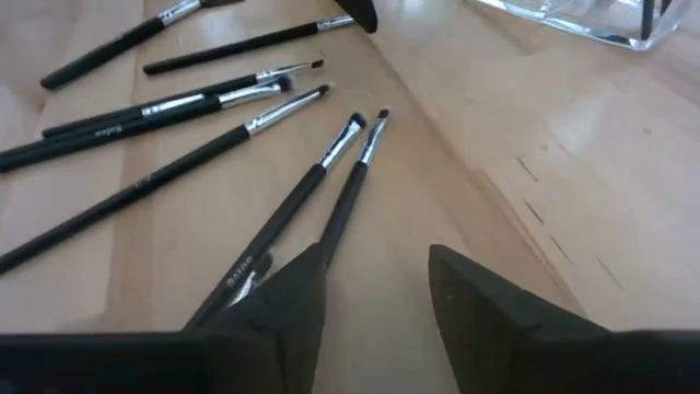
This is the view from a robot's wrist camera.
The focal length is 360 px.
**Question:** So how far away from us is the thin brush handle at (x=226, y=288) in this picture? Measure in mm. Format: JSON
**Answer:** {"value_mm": 115}

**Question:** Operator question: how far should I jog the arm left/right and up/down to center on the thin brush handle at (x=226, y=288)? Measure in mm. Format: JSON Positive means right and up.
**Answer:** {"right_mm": -50, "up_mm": -12}

